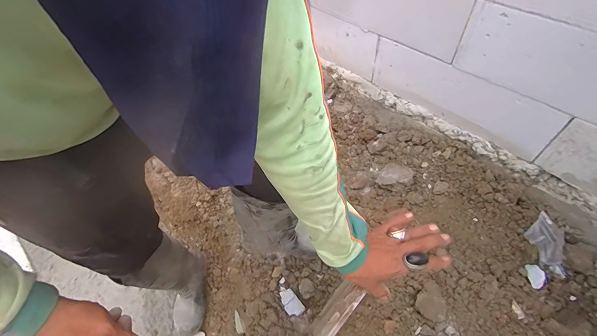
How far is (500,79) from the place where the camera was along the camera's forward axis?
33.31 inches

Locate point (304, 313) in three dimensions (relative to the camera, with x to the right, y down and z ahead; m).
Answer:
(0.016, 0.399, 0.835)

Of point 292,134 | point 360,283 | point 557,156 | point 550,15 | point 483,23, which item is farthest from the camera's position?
point 557,156

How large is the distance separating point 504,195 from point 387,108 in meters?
0.493

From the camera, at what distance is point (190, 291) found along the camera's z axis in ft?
3.215

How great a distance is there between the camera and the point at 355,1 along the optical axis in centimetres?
101.2

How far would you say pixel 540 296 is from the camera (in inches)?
35.43

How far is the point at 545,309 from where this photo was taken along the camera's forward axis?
0.877 m

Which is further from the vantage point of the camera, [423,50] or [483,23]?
[423,50]

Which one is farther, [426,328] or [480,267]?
[480,267]

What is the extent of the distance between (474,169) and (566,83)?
1.110ft

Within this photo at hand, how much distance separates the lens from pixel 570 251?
910 mm

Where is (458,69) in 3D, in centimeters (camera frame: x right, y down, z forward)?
(47.9, -29.5, 91.2)

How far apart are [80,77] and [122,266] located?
521mm

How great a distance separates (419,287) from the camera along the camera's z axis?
0.837 meters

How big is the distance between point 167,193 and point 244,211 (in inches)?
23.67

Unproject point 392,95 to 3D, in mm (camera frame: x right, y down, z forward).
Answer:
(353, -272, 1150)

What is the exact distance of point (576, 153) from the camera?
823 mm

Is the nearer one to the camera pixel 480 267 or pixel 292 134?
pixel 292 134

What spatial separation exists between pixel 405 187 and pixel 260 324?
617 millimetres

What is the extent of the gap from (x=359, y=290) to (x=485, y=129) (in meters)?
0.763

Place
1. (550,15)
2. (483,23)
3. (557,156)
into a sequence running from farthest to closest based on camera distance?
(557,156)
(483,23)
(550,15)

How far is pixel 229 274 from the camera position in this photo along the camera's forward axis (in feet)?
3.301
